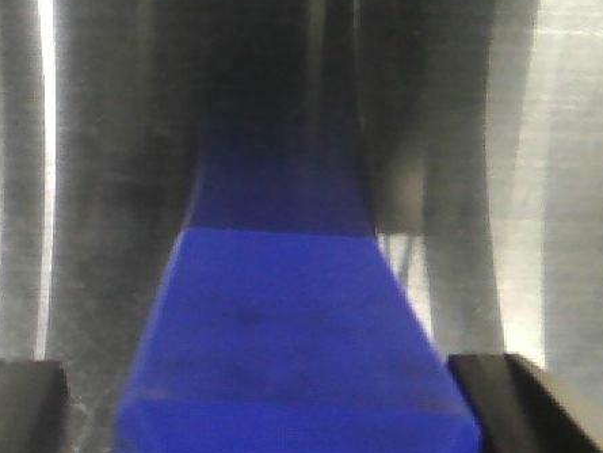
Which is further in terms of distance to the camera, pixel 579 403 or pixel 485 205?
pixel 485 205

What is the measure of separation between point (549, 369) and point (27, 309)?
0.398 ft

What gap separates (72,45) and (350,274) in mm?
72

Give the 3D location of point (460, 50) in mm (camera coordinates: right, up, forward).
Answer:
(32, 36, 140)

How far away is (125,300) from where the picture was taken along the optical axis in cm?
15.0

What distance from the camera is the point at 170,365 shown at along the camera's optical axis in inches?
3.52

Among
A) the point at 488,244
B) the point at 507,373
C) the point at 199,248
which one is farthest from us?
the point at 488,244

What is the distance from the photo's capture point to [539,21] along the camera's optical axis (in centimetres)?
14.0

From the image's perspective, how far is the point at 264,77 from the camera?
0.454 feet

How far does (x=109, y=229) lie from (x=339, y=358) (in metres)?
0.071

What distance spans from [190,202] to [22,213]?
36mm

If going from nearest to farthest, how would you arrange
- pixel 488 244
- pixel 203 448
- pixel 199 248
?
pixel 203 448 < pixel 199 248 < pixel 488 244

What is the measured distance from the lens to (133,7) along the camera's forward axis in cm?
13.3

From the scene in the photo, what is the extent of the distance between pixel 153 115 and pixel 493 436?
0.089 m

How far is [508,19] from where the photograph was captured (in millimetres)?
139

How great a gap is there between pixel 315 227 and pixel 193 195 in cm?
2.8

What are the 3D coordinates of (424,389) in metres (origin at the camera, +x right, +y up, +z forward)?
(0.016, -0.021, 0.090)

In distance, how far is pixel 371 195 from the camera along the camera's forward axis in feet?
0.483

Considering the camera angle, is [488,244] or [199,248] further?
[488,244]

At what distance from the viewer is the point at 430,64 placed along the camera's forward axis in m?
0.140

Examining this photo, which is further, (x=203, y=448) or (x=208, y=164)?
(x=208, y=164)

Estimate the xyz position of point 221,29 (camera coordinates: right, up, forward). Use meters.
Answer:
(-0.016, 0.040, 0.135)

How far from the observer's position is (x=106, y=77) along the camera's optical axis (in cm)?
13.6
